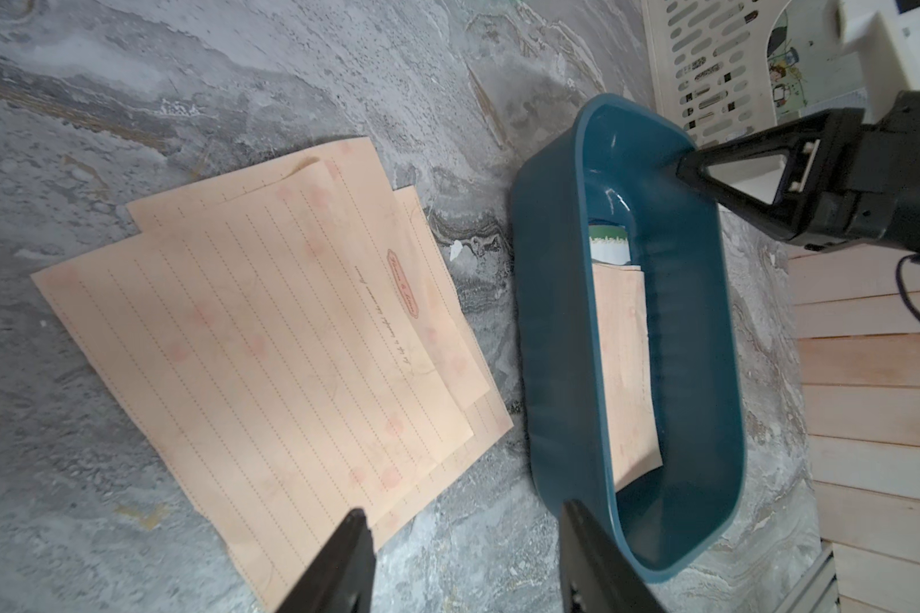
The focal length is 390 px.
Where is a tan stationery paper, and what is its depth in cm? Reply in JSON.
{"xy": [619, 281], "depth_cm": 28.3}
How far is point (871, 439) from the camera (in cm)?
52.0
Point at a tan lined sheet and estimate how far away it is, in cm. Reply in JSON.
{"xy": [294, 410], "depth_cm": 16.1}
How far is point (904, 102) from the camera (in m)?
0.180
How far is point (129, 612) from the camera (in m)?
0.127
